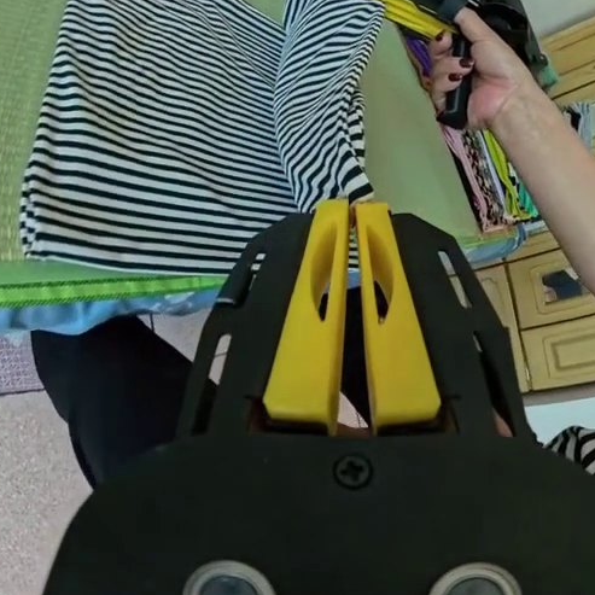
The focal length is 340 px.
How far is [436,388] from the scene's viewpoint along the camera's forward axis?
0.069m

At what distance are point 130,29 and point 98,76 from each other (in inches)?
3.68

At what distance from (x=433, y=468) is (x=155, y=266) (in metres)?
0.316

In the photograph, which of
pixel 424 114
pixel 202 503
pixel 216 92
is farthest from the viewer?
pixel 424 114

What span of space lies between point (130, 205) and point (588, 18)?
2.644 metres

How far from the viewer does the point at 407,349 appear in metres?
0.075

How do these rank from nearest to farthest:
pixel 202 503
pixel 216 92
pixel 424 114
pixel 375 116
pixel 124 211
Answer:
pixel 202 503
pixel 124 211
pixel 216 92
pixel 375 116
pixel 424 114

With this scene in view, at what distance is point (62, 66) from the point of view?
0.822 feet

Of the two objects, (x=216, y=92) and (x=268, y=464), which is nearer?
(x=268, y=464)

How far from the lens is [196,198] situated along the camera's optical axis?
13.86 inches

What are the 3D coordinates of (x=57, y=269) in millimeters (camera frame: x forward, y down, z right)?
(265, -13, -214)

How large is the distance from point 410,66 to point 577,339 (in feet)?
7.511

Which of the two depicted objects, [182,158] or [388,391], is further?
[182,158]

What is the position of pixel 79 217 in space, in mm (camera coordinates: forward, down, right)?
(267, -59, -197)

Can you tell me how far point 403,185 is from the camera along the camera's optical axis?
75.5 cm

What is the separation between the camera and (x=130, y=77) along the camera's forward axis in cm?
30.7

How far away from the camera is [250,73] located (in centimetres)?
43.4

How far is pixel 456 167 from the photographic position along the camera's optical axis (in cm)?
110.9

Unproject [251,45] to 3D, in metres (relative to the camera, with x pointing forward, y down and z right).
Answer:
(0.448, -0.396, -0.089)

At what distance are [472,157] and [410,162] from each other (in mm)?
424

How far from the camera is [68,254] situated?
26.1cm

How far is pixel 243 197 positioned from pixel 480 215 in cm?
105.3

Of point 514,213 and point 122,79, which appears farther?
point 514,213
